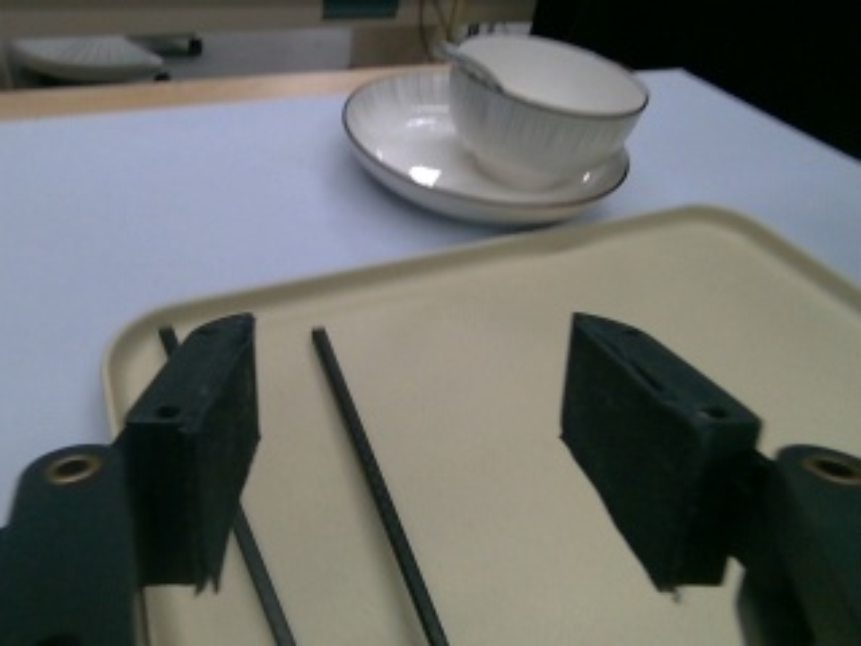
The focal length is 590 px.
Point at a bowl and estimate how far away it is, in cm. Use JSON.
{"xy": [542, 127], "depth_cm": 30.6}
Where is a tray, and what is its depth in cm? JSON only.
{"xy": [447, 321], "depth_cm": 27.5}
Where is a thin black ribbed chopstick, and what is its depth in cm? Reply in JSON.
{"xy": [372, 469], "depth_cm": 20.9}
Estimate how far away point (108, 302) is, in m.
0.266
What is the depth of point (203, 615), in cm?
17.2
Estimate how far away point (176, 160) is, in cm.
36.2
